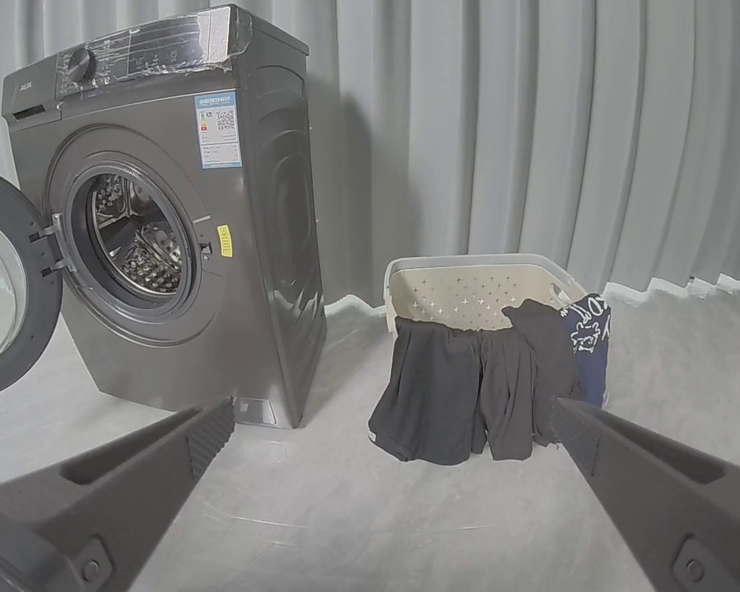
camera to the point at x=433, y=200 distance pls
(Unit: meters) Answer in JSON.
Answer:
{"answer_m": 1.037}
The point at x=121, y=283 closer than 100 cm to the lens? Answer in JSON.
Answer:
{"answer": true}
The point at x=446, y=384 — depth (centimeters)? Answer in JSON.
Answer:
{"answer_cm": 56.3}
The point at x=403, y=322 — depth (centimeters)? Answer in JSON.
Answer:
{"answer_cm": 55.6}
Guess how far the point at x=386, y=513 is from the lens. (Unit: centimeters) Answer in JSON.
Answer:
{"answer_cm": 62.2}
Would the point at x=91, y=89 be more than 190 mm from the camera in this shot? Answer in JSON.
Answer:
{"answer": true}
